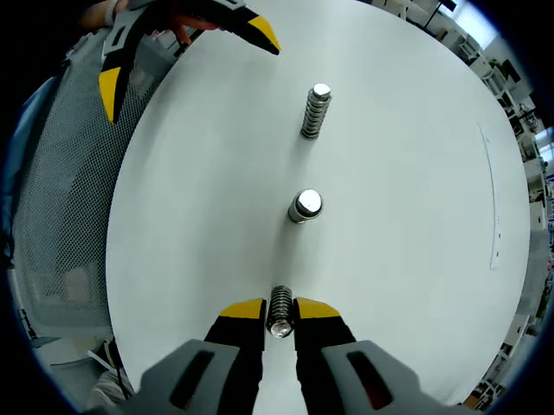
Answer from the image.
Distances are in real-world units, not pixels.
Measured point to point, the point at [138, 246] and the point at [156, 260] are 0.028 m apart.
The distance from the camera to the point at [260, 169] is 0.154 m.
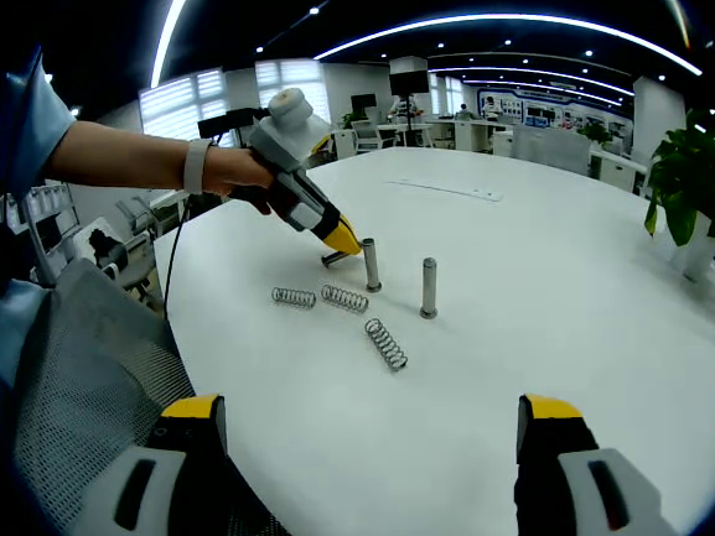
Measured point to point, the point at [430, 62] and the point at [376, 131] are 4.007 m apart.
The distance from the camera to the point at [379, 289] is 0.286 m.
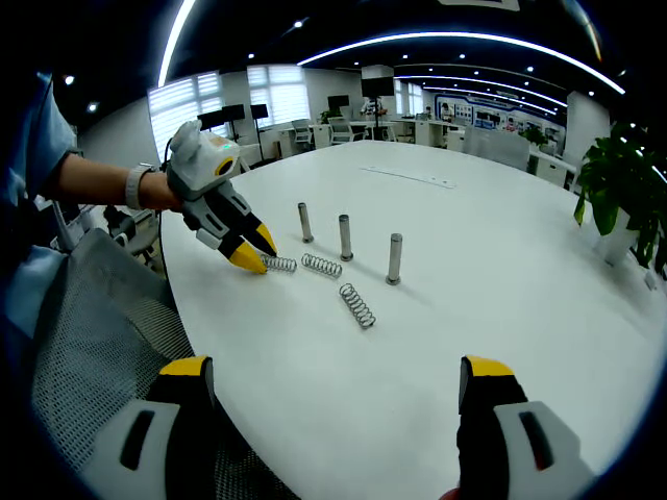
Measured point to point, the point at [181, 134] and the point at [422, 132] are 5.487 m apart.
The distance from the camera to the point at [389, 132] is 3.596 m.
